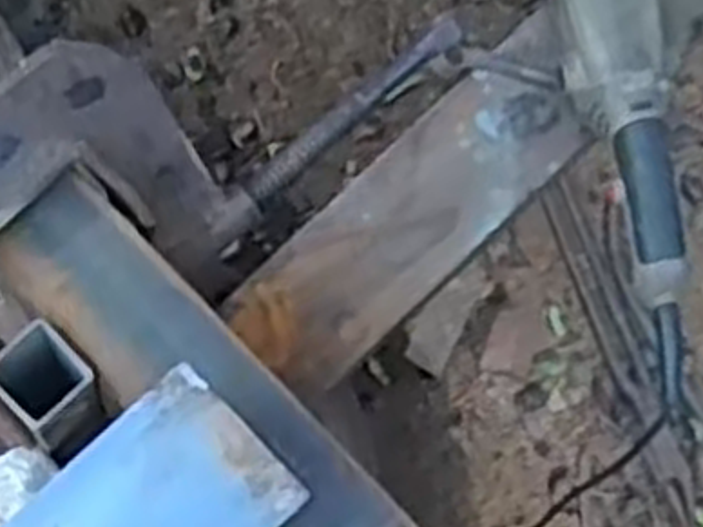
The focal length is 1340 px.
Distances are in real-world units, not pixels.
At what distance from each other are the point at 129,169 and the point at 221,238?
86mm

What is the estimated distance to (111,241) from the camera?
0.800 m

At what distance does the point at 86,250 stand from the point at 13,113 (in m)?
0.092

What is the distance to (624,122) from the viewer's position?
980 millimetres

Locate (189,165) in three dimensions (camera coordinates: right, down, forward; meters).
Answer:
(-0.105, -0.062, 0.860)

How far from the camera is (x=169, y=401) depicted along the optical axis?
696 mm

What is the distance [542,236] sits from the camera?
4.966 feet

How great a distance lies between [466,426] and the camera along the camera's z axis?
1.446 meters

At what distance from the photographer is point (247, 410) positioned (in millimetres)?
797

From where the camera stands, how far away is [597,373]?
146.6cm

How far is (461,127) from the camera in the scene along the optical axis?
102.3cm

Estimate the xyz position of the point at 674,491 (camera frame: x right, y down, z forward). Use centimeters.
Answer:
(33.1, 24.0, 144.0)

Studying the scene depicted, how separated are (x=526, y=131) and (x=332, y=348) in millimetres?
217

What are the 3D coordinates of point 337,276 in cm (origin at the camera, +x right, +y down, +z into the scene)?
(-1.2, 1.0, 97.6)

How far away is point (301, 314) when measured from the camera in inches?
38.08
